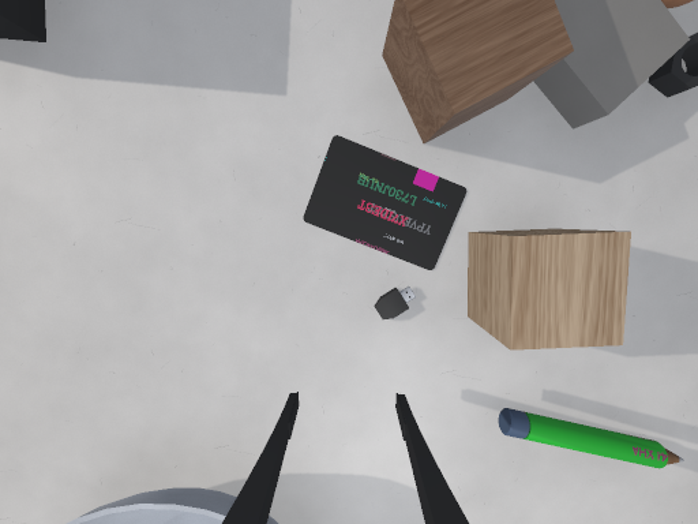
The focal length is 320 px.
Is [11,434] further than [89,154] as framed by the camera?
Yes

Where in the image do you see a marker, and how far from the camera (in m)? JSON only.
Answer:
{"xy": [585, 438], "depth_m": 0.200}

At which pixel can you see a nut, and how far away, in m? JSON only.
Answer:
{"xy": [674, 74], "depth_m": 0.175}

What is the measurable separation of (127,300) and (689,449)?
0.381 metres

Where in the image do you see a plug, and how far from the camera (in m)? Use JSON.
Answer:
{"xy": [394, 303], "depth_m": 0.196}

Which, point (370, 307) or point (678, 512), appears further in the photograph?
point (678, 512)

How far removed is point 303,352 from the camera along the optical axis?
0.206 meters

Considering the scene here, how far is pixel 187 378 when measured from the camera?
0.207 metres

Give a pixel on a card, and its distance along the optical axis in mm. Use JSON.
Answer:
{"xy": [383, 204], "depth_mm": 194}

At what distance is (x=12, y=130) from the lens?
187 millimetres

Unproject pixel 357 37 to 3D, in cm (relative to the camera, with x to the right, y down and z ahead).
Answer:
(0.5, -12.7, 18.3)

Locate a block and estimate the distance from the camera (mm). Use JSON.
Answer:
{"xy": [550, 287], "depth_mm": 148}

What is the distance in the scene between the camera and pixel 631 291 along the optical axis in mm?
204

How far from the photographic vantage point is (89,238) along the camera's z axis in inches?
7.68

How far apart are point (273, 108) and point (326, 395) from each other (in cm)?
17.8

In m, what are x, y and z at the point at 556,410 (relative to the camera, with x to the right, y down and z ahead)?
(0.137, 0.097, 0.214)

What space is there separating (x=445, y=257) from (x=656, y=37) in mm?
148

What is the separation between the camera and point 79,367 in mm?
205

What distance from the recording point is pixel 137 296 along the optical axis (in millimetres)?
200

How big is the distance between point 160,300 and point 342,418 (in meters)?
0.138

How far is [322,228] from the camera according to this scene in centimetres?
19.6
